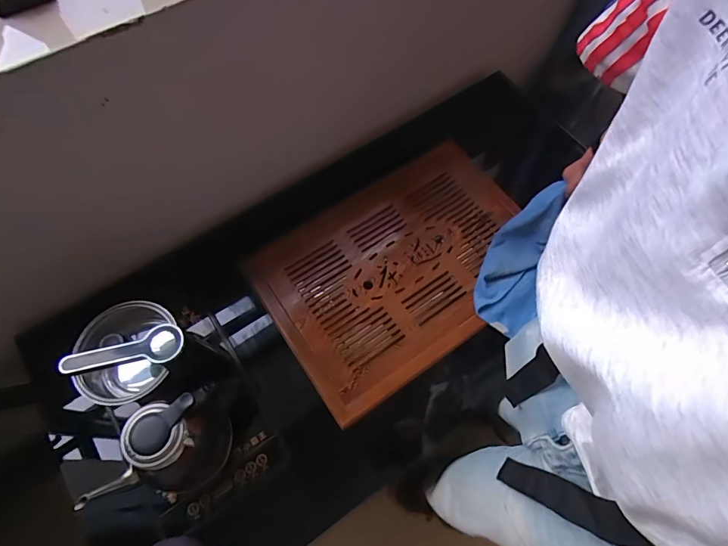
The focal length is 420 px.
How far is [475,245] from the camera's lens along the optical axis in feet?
2.745

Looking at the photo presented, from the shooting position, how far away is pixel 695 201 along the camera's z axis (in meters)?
0.180

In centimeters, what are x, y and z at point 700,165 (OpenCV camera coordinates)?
(14.9, -4.7, 18.0)

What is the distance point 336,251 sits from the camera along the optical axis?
33.50 inches

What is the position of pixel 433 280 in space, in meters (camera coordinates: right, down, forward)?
(0.137, 0.016, 0.812)

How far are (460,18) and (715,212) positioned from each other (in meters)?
0.965

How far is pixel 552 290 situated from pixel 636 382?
0.375 ft

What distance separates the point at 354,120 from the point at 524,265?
0.518m

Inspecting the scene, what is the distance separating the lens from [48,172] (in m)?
0.657

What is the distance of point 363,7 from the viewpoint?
30.19 inches

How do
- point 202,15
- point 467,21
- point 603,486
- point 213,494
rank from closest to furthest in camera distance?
1. point 603,486
2. point 202,15
3. point 213,494
4. point 467,21

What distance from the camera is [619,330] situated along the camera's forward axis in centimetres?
23.2

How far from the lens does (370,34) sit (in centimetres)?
83.8

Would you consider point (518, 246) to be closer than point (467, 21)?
Yes

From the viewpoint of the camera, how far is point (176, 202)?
838 millimetres

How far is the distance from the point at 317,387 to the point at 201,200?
17.49 inches

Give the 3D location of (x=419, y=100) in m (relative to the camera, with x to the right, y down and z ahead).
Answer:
(0.144, -0.441, 1.078)

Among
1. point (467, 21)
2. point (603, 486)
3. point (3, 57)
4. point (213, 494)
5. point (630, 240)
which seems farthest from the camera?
point (467, 21)

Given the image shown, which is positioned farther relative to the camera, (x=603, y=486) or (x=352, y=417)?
(x=352, y=417)

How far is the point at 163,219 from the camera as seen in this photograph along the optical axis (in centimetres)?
85.2

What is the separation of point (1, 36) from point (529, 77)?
117.7 cm

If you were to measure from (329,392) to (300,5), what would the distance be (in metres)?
0.638
